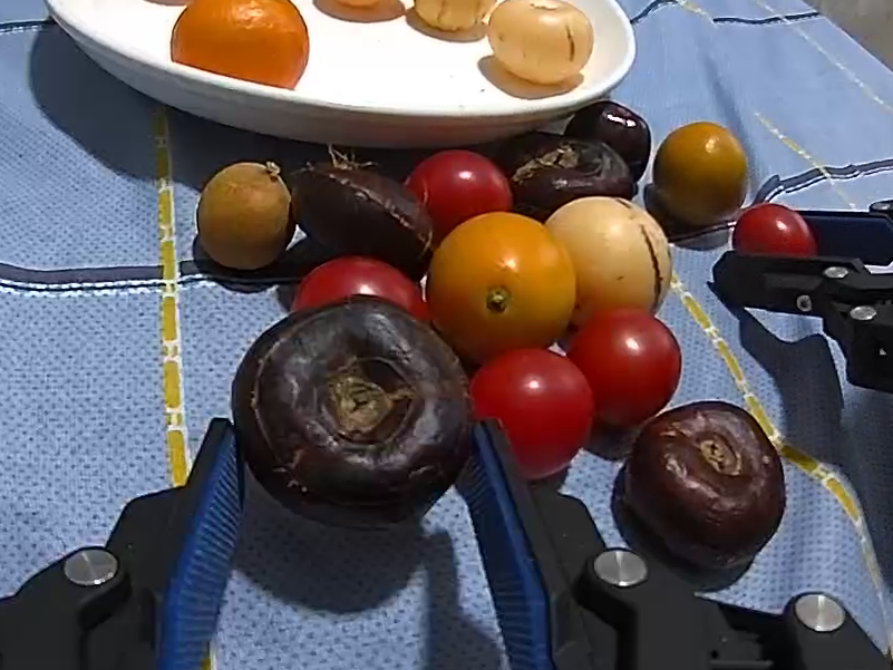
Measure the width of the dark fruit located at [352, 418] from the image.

Just about 4.0 centimeters.

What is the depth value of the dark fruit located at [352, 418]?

I'd say 11.2 centimeters.

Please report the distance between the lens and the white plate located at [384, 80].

25.7 centimeters or so.

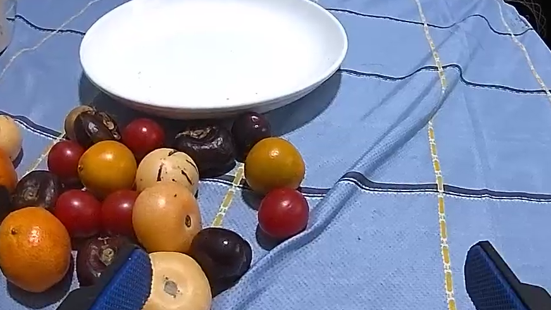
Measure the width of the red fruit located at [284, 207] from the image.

Just about 2.8 centimeters.

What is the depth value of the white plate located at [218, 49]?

I'd say 38.1 centimeters.

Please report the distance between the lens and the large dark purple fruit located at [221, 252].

18.4 centimeters or so.

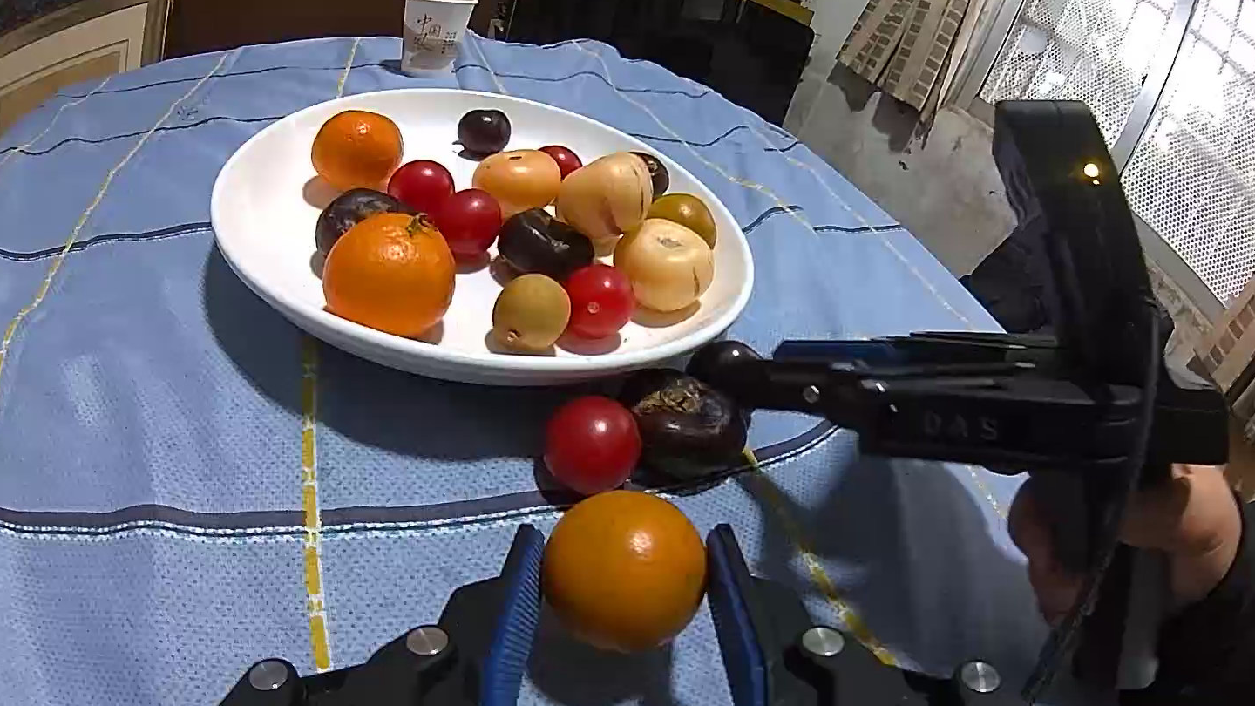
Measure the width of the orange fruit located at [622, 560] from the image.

Just about 3.5 centimeters.

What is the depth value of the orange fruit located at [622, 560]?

I'd say 10.6 centimeters.

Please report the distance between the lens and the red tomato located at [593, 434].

15.5 centimeters or so.

